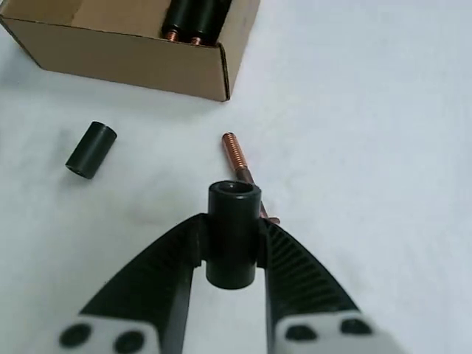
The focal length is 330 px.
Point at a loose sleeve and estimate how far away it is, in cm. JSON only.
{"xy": [91, 150], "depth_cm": 21.0}
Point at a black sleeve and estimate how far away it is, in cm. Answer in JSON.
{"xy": [233, 220], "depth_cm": 12.3}
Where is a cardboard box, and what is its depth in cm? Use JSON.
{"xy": [133, 62], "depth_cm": 22.1}
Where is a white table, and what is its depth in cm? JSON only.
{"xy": [383, 111], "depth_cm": 22.9}
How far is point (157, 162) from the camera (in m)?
0.221
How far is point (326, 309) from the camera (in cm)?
8.3
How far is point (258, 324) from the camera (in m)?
0.181
